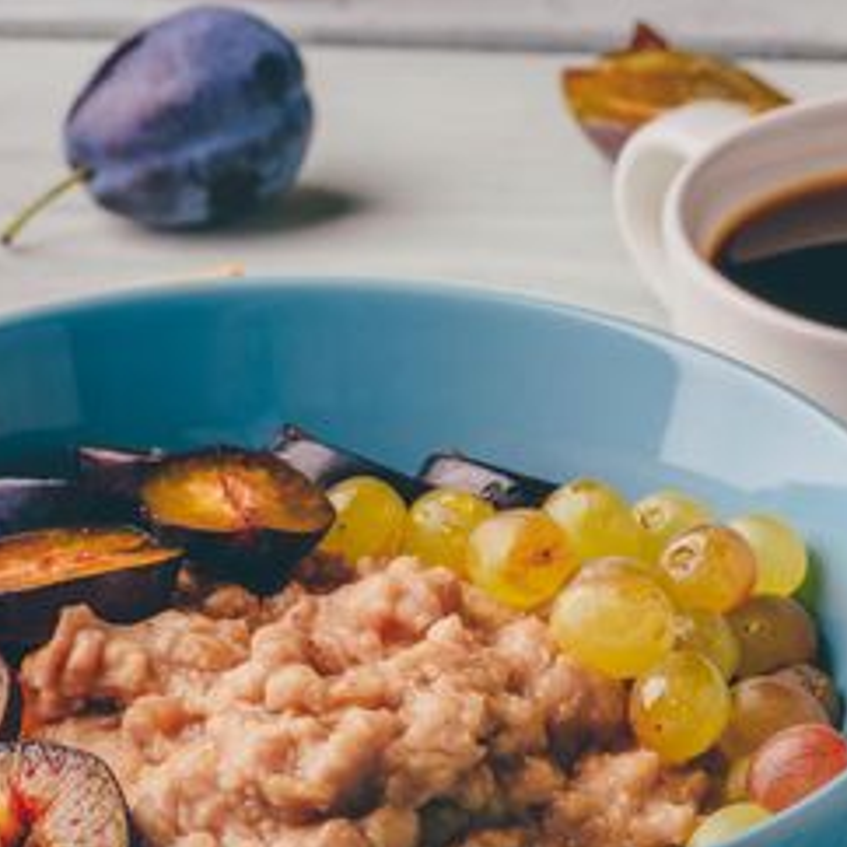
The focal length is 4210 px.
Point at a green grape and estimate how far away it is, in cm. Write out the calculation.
Pixel: (614, 621)
Endpoints: (551, 610), (673, 631)
Span in pixels = √((673 - 551)² + (631 - 610)²) = 124 px
Physical span ≈ 1.6 cm
Distance from the camera = focal length × physical span / span in pixels = 4210 × 1.6 / 124 = 54.3 cm
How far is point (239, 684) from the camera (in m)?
0.541
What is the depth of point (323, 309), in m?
0.613
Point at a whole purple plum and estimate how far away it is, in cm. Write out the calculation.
Pixel: (190, 124)
Endpoints: (1, 236), (302, 64)
Span in pixels = √((302 - 1)² + (236 - 64)²) = 347 px
Physical span ≈ 6.5 cm
Distance from the camera = focal length × physical span / span in pixels = 4210 × 6.5 / 347 = 78.9 cm
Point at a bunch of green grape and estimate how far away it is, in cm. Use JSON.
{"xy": [645, 617], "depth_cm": 54.8}
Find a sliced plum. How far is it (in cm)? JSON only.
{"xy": [54, 582], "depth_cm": 56.3}
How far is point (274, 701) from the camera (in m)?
0.535
